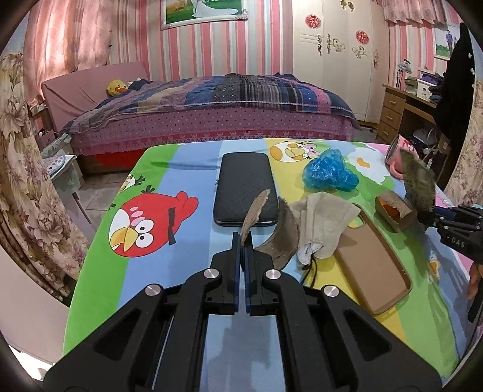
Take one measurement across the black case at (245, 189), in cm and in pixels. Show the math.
Physical span ≈ 7.9 cm
Opposite edges: (216, 189), (275, 189)
Apparent span = 275 − 216 = 59 px
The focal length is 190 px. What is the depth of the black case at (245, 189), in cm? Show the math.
Distance = focal length × physical span / apparent span = 190 × 7.9 / 59 = 25.4 cm
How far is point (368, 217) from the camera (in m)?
0.209
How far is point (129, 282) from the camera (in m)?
0.155
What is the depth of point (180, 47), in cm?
211.7
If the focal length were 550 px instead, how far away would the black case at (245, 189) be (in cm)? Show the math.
Distance = focal length × physical span / apparent span = 550 × 7.9 / 59 = 73.6 cm
